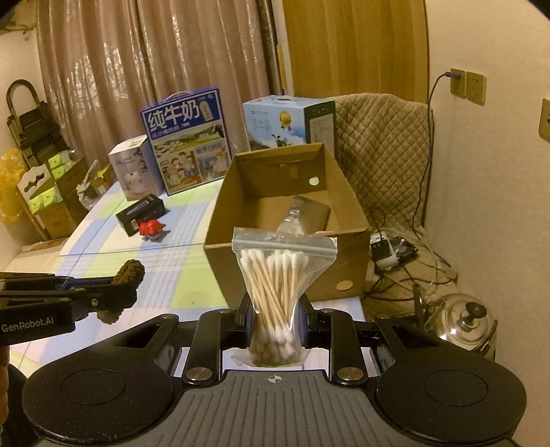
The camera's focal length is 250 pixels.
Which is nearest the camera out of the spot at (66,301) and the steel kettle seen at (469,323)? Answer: spot at (66,301)
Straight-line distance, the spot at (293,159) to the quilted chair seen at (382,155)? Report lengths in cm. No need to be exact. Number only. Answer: 42
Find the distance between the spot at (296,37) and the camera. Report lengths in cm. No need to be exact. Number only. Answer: 63
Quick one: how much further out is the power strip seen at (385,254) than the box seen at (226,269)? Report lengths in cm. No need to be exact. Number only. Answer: 46
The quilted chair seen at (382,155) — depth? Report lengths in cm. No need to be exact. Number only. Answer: 82
